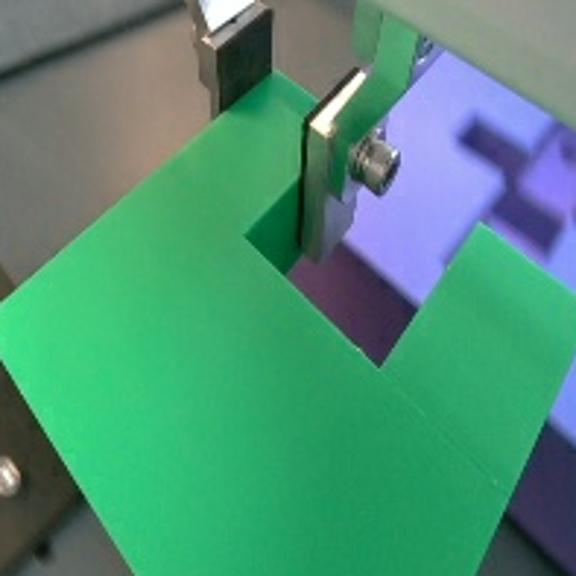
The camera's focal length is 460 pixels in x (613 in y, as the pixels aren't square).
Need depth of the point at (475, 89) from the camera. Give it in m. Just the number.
0.303
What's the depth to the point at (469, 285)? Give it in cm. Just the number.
12.0
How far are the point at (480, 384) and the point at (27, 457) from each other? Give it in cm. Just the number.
17.9
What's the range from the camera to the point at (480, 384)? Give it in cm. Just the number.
10.8
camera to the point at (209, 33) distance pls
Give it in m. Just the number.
0.134
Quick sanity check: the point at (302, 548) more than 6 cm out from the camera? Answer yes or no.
yes
